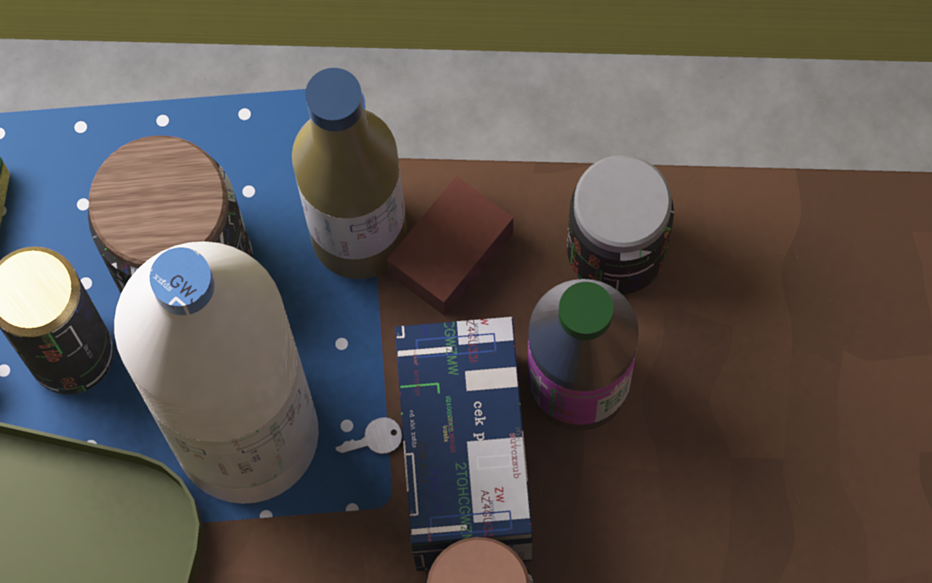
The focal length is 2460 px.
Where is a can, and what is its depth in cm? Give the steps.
Location: (52, 321)
Opposite edges: (10, 343), (90, 298)
Span in the image = sqrt((90 - 10)^2 + (343 - 298)^2) = 92 px
Real span ≈ 5.2 cm
Depth = focal length * real span / span in the image = 2460 * 5.2 / 92 = 139.0 cm
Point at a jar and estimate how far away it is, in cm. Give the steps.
Location: (160, 203)
Opposite edges: (90, 227), (231, 188)
Span in the image = sqrt((231 - 90)^2 + (227 - 188)^2) = 146 px
Real span ≈ 8.4 cm
Depth = focal length * real span / span in the image = 2460 * 8.4 / 146 = 141.5 cm
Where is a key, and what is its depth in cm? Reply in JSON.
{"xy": [376, 438], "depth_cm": 148.5}
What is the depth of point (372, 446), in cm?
148.3
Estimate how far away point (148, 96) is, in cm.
226.2
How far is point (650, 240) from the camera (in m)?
1.43
